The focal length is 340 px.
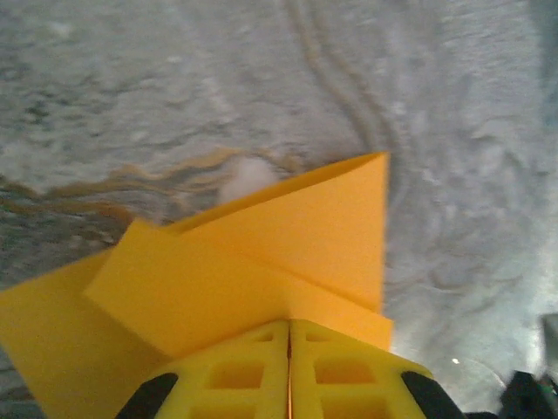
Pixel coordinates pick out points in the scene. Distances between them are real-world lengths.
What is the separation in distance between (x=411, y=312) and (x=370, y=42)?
0.114 meters

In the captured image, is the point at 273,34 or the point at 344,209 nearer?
the point at 273,34

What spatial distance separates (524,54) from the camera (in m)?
0.152

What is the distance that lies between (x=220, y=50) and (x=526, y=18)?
0.484 ft

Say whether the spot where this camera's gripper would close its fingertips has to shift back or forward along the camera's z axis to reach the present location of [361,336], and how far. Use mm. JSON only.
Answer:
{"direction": "forward", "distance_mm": 24}

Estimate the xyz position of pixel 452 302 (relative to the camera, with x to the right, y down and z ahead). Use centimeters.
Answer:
(8.9, 4.9, 17.9)

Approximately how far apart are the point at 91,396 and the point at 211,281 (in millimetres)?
31

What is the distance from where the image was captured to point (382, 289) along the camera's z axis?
5.11 inches

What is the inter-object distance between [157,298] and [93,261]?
14mm

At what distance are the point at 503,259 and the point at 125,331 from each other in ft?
0.728

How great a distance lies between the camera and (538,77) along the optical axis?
169 mm

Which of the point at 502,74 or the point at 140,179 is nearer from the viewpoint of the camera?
the point at 140,179

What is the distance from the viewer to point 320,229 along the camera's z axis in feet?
0.313

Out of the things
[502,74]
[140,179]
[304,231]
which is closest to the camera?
[140,179]

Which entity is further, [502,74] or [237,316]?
[502,74]

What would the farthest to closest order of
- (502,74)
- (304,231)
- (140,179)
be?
1. (502,74)
2. (304,231)
3. (140,179)

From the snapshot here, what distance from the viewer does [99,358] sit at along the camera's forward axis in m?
0.065

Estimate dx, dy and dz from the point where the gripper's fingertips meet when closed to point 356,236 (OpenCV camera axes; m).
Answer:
(0.022, -0.027, 0.016)

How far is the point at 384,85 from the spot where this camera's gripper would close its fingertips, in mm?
78

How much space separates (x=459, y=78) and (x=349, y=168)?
64mm

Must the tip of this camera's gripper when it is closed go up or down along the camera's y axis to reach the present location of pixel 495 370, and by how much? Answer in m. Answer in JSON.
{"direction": "down", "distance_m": 0.096}

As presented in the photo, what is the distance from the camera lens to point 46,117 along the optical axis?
5.4 cm

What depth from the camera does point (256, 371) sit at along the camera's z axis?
2.80 inches

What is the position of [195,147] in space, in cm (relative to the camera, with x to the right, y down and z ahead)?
(-1.8, -1.3, 7.0)

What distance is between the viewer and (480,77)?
0.439ft

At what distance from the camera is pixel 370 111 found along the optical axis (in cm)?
10.0

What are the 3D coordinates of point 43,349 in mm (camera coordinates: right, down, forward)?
(-42, 24, 59)
